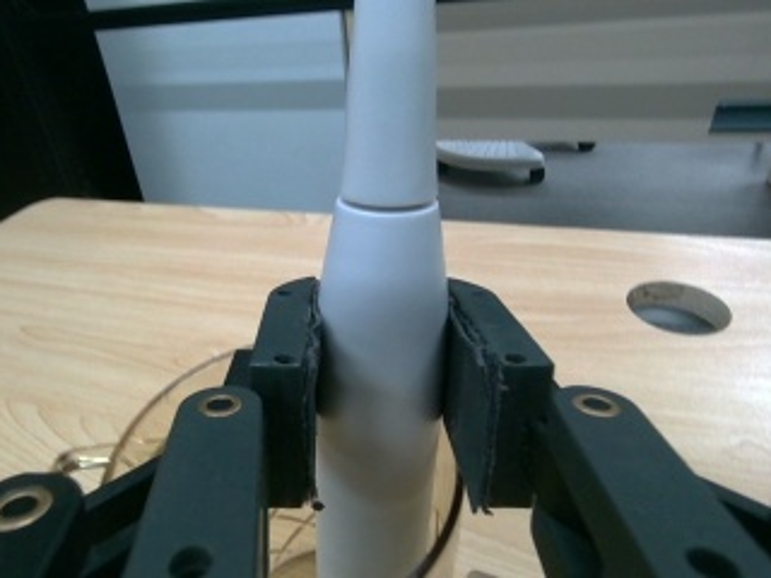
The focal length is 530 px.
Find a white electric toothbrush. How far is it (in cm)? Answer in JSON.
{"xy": [381, 297], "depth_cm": 8.5}
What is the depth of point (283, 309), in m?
0.093
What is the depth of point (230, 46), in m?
1.320
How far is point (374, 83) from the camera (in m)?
0.079
